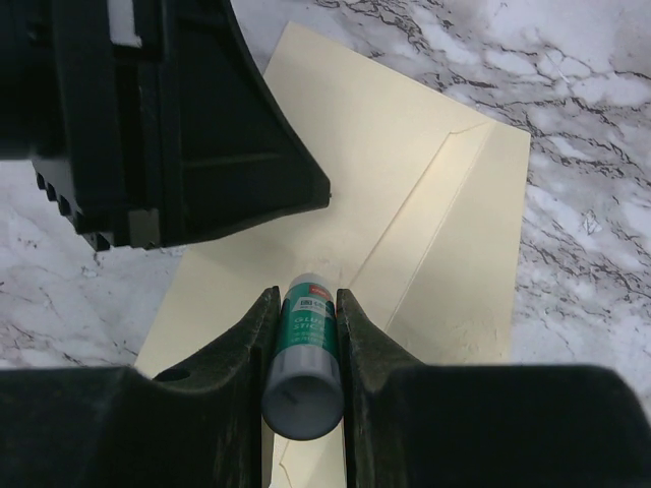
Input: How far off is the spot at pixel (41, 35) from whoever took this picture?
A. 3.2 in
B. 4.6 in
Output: A
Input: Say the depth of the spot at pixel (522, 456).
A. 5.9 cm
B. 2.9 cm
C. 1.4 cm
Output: B
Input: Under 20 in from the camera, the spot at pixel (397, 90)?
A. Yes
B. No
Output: A
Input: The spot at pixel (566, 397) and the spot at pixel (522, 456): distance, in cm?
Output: 0.7 cm.
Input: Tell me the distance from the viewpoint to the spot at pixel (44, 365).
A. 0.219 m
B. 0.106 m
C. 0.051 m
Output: A
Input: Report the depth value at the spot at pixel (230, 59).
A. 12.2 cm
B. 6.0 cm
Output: A
